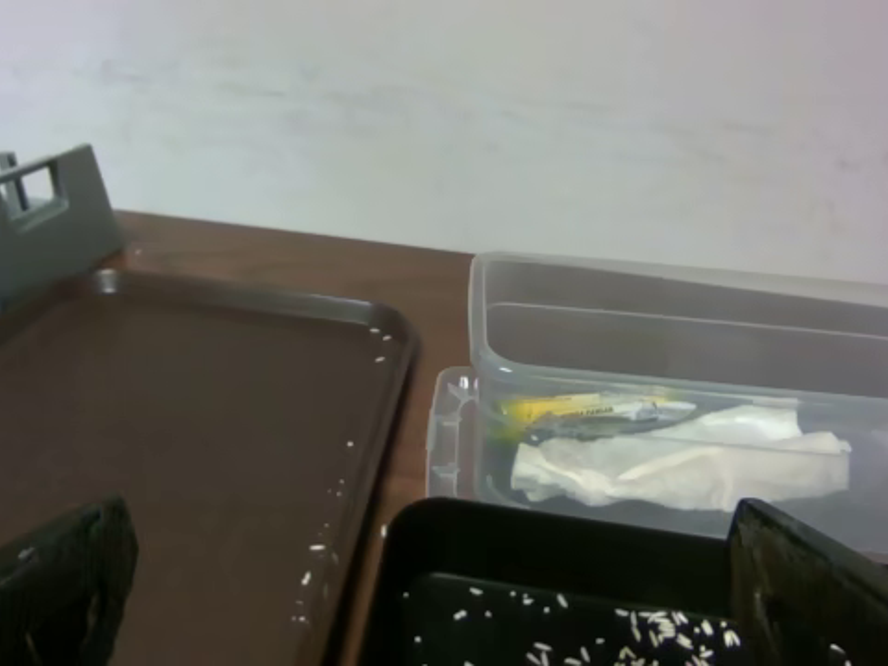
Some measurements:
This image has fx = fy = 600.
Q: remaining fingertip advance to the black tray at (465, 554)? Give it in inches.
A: 5.5 in more.
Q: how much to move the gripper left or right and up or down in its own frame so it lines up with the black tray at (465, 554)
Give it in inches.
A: The gripper should go 0.8 in right and 5.5 in down.
